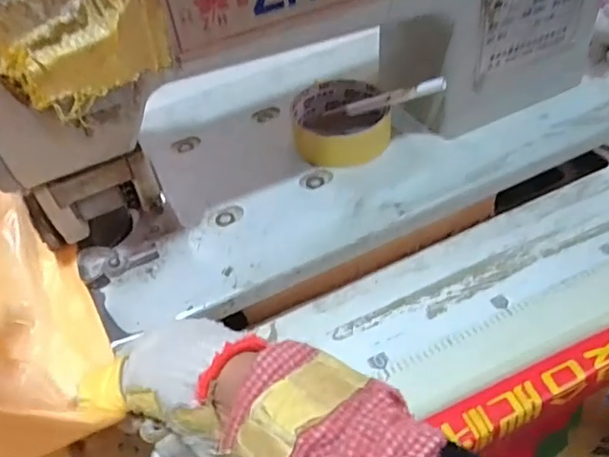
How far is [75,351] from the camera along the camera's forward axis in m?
0.345

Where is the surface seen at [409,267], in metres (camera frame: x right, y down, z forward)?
(0.082, 0.030, 0.433)

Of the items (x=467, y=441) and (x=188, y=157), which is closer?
(x=467, y=441)

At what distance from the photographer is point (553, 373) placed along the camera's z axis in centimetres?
35.8

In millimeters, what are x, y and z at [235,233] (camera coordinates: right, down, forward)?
(-50, 4, 402)

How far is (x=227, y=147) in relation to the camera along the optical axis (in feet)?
1.554

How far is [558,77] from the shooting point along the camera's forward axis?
461 mm

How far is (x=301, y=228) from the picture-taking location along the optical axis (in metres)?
0.399

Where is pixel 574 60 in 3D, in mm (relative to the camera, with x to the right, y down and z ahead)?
(223, -139, 459)

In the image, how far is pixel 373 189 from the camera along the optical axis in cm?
41.8

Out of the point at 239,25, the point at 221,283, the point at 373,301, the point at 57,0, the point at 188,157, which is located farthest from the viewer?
the point at 188,157

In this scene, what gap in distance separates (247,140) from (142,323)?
0.622ft

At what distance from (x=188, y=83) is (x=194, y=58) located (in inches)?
9.14

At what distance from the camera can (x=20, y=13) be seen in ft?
0.863

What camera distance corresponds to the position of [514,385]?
1.165 ft

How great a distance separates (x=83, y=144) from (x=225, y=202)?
131 mm

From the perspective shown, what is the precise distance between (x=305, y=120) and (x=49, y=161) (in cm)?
22.7

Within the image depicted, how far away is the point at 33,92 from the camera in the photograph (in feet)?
0.903

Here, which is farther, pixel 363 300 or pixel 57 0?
pixel 363 300

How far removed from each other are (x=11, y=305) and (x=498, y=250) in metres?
0.351

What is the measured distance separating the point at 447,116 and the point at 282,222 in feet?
0.510

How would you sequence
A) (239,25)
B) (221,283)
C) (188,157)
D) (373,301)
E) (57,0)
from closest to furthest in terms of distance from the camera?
(57,0), (239,25), (221,283), (373,301), (188,157)

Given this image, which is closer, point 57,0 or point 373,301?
point 57,0
